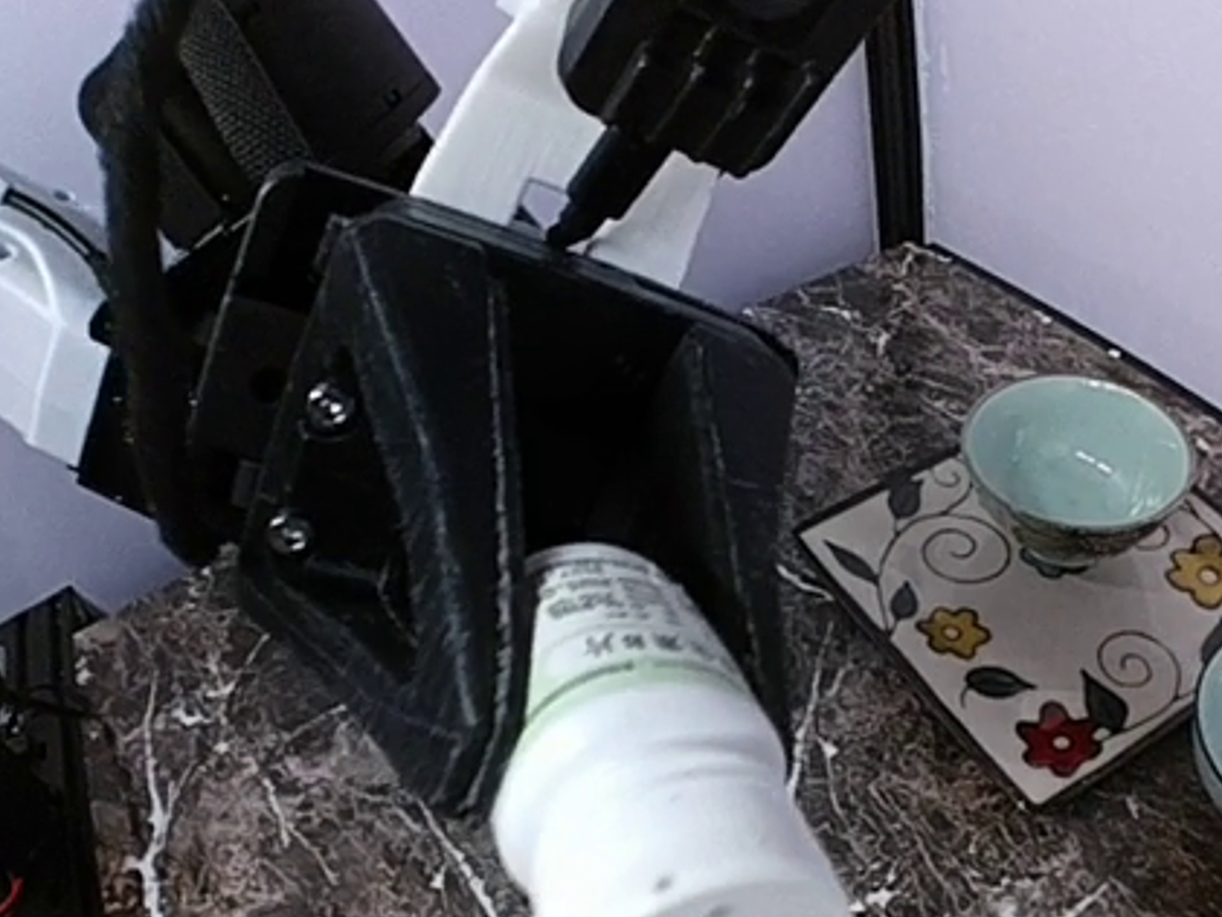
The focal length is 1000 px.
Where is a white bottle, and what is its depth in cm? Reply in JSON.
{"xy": [689, 903], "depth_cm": 7.2}
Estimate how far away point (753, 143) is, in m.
0.14
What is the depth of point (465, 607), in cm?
9.9
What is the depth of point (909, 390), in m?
0.62
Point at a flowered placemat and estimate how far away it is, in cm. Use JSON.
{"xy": [1063, 671], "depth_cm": 44.1}
